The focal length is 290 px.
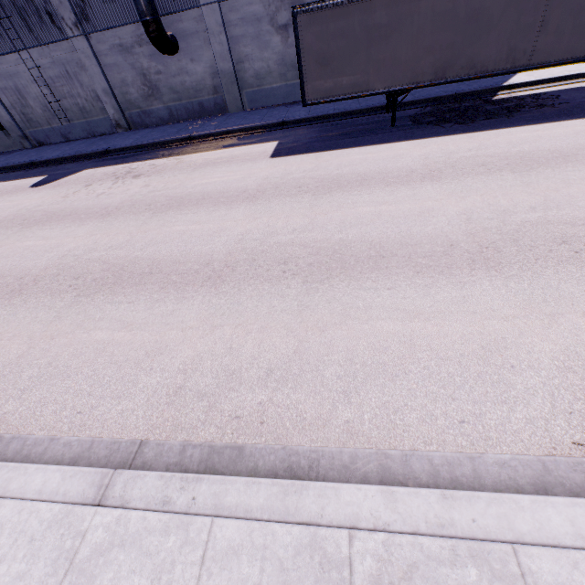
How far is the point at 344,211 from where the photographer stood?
284 inches

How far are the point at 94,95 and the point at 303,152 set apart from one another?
16.6 metres

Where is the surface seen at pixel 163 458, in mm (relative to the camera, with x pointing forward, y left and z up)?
(3408, 1507, -1933)

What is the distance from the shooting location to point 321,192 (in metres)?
8.25

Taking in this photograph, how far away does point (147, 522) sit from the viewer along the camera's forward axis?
9.16 feet

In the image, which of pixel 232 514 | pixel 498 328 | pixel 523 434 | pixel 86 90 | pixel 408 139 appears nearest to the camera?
pixel 232 514

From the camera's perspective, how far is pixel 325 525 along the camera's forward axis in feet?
8.37

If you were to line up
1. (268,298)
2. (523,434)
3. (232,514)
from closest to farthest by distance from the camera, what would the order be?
(232,514), (523,434), (268,298)

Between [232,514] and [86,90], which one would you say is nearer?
[232,514]

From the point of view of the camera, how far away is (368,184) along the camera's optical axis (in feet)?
26.7

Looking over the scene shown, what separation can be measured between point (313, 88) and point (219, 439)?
12.3m

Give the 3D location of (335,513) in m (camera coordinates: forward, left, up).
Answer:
(2.59, -0.38, -1.96)

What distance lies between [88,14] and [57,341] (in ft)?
67.1

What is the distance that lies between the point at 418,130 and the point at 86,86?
66.5 ft

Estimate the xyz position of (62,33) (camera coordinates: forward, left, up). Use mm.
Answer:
(16641, 13078, 14743)

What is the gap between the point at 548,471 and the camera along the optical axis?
275cm

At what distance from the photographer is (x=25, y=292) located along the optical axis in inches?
269

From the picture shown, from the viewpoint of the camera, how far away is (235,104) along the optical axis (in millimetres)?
18016

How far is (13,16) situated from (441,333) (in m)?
26.8

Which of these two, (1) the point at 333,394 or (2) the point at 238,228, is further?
(2) the point at 238,228

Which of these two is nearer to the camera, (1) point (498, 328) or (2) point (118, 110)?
(1) point (498, 328)

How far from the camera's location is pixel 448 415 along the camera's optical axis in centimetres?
332

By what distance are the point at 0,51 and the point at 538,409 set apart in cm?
2931
